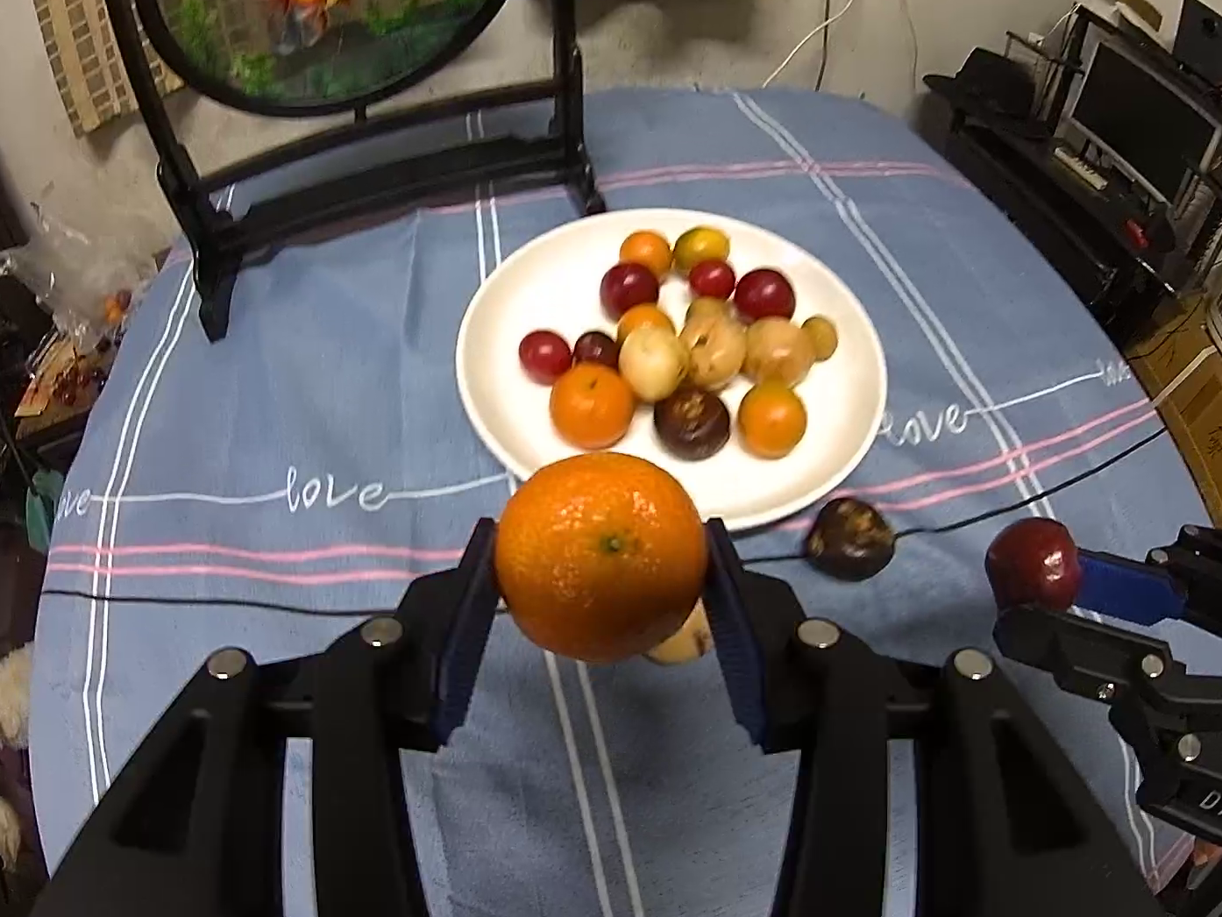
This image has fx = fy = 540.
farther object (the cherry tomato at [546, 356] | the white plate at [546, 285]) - The white plate
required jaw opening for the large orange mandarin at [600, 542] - 0.04 m
